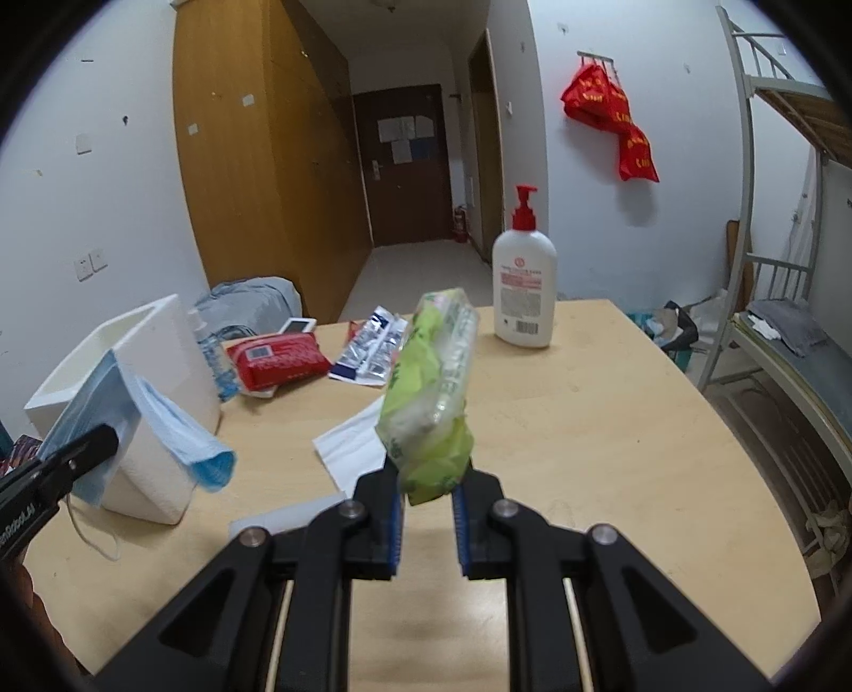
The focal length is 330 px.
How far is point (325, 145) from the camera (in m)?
2.038
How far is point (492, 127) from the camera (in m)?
2.232
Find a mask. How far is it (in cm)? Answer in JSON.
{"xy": [170, 426], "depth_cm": 11.8}
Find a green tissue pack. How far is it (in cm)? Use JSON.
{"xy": [432, 394], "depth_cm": 9.4}
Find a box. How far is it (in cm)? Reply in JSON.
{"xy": [155, 346], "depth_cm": 23.0}
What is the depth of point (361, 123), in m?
3.072
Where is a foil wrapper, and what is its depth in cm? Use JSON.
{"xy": [373, 346], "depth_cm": 40.7}
